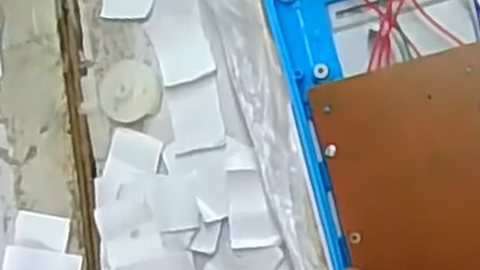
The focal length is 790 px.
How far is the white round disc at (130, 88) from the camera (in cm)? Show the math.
Edges: (129, 59), (129, 124)
Real span ≈ 2.5 cm
Apparent span = 124 - 59 = 65 px
Distance = focal length · real span / apparent span = 790 · 2.5 / 65 = 30.4 cm
